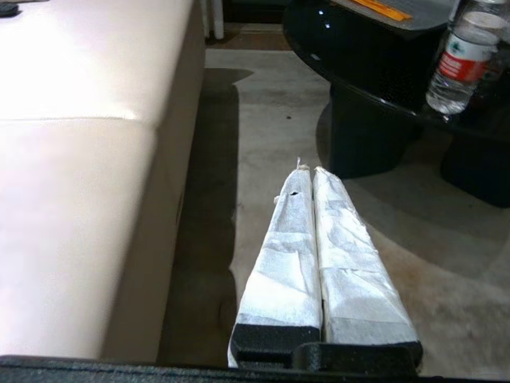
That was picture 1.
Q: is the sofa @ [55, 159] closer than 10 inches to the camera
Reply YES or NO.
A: NO.
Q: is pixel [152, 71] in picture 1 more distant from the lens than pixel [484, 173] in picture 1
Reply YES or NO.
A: NO.
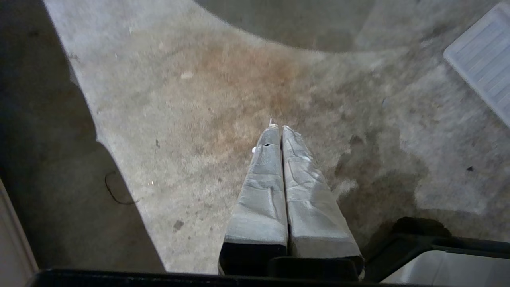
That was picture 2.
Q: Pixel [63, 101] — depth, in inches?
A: Approximately 23.5 inches.
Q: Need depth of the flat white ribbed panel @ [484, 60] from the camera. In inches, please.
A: Approximately 23.3 inches.
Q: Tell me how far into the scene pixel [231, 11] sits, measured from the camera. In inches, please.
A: Pixel [231, 11] sits about 23.8 inches away.
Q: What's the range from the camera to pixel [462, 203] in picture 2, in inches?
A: 22.8 inches, roughly.
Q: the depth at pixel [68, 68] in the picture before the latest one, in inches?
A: 25.4 inches or so.
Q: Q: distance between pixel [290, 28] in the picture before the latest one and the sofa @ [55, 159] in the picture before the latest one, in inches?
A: It's about 23.3 inches.
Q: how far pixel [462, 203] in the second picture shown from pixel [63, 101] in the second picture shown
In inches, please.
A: Best guess: 37.5 inches.
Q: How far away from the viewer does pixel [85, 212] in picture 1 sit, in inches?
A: Roughly 16.2 inches from the viewpoint.
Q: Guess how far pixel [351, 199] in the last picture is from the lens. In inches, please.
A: Pixel [351, 199] in the last picture sits about 23.0 inches away.
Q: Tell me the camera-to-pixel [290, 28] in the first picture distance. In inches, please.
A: I'd estimate 31.9 inches.
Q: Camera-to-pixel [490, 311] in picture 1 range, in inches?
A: 30.0 inches.
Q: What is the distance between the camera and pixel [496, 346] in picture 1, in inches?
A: 27.9 inches, roughly.
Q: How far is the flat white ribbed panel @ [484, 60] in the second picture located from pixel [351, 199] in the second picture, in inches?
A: Best guess: 17.7 inches.
